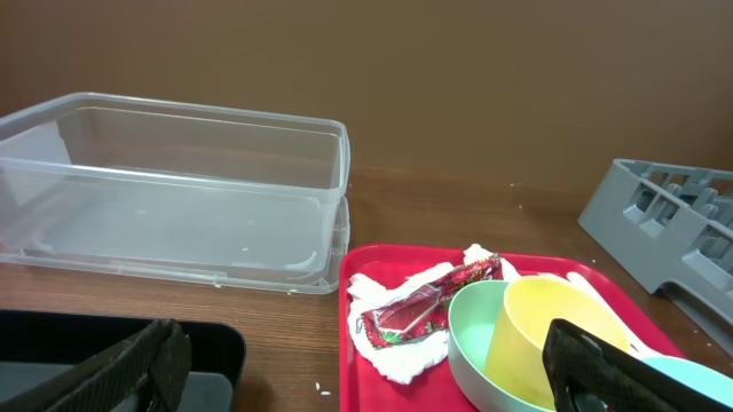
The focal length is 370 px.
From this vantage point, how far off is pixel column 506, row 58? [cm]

54.7 centimetres

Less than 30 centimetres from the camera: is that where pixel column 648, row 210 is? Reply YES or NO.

NO

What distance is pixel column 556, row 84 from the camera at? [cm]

56.9 centimetres

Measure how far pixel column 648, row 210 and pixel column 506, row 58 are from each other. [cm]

28.0 centimetres

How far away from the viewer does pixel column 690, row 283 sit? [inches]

14.8 inches

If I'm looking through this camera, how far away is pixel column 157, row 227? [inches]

13.0 inches

